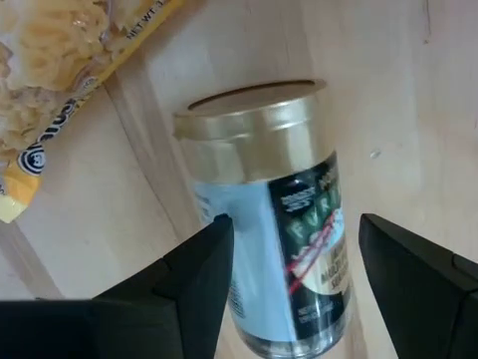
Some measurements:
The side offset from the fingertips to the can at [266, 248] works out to 0.013 metres left.
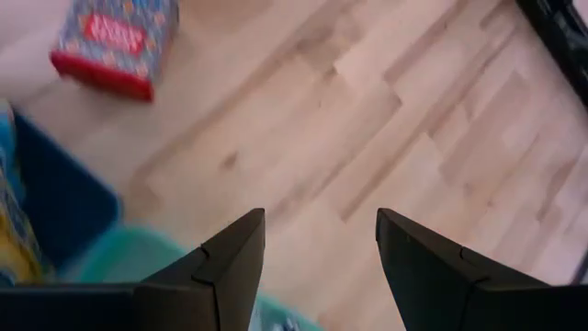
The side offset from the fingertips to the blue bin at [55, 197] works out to 0.198 metres left.
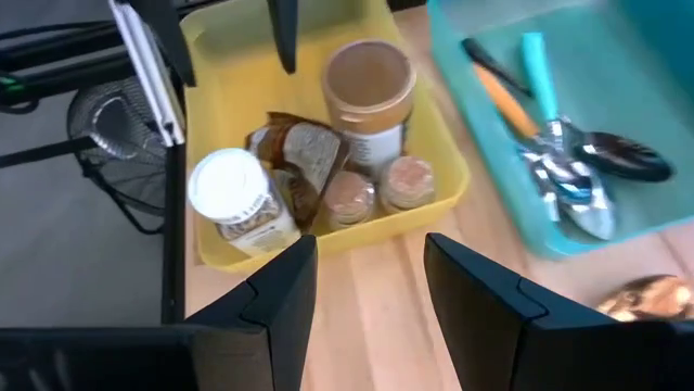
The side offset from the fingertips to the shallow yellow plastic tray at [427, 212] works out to 0.046 metres right.
